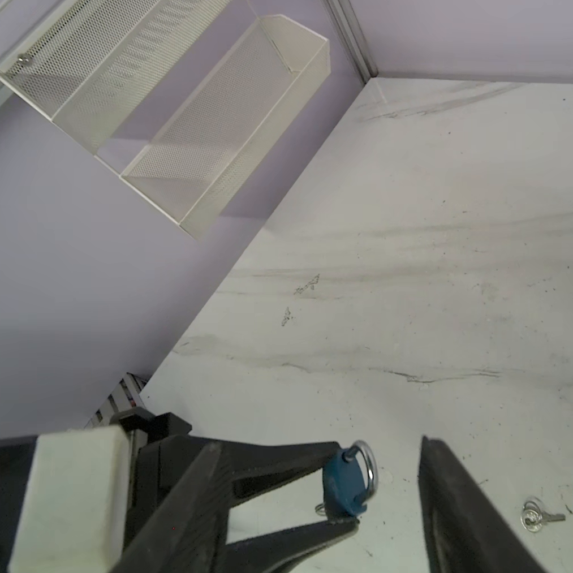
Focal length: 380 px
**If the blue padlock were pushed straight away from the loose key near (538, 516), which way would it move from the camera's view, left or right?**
left

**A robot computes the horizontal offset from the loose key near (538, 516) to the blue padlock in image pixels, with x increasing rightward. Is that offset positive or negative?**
negative

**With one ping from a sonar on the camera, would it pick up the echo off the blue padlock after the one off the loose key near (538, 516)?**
no

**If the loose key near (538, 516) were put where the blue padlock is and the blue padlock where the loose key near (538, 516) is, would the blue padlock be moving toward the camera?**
no

